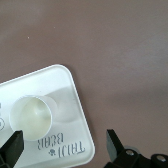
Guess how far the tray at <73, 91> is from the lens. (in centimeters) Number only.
30.8

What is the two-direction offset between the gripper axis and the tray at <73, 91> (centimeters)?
right 1.1 / up 2.0

